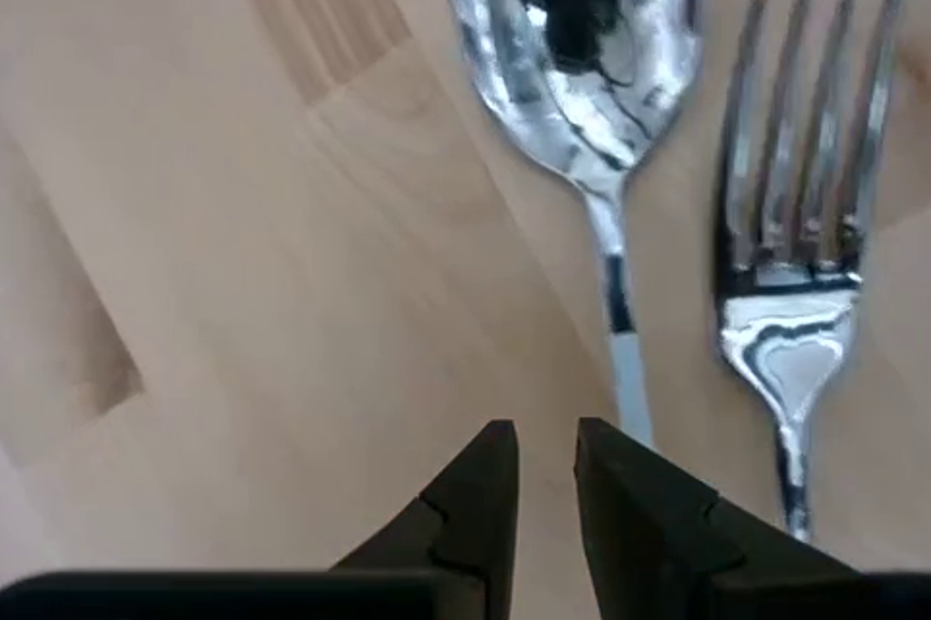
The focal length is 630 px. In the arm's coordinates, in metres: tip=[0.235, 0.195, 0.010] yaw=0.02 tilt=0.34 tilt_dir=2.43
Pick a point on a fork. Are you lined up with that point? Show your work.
Fork: pixel (790, 234)
Spot straight below the gripper: (553, 423)
Gap right in the image: about 0.041 m
Gap up in the image: about 0.035 m
Image right, in the arm's axes = (cos(yaw), sin(yaw)) = (cos(0.02), sin(0.02)) = (1.000, 0.020)
Image up, in the arm's axes = (-sin(yaw), cos(yaw)) = (-0.020, 1.000)
Move = gap right * image right + gap up * image up = 0.041 * (1.000, 0.020) + 0.035 * (-0.020, 1.000) = (0.040, 0.036) m
Target = tip + move = (0.235, 0.195) + (0.040, 0.036) = (0.275, 0.231) m
Length of the move = sqrt(0.040^2 + 0.036^2) = 0.054 m
Lined up (within 0.02 m)? 0.054 >= 0.02, so no
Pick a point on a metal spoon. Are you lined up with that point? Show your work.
Metal spoon: pixel (584, 51)
Spot straight below the gripper: (553, 423)
Gap right in the image: about 0.004 m
Gap up in the image: about 0.067 m
Image right, in the arm's axes = (cos(yaw), sin(yaw)) = (cos(0.02), sin(0.02)) = (1.000, 0.020)
Image up, in the arm's axes = (-sin(yaw), cos(yaw)) = (-0.020, 1.000)
Move = gap right * image right + gap up * image up = 0.004 * (1.000, 0.020) + 0.067 * (-0.020, 1.000) = (0.003, 0.067) m
Target = tip + move = (0.235, 0.195) + (0.003, 0.067) = (0.238, 0.262) m
Length of the move = sqrt(0.003^2 + 0.067^2) = 0.067 m
Lined up (within 0.02 m)? 0.067 >= 0.02, so no
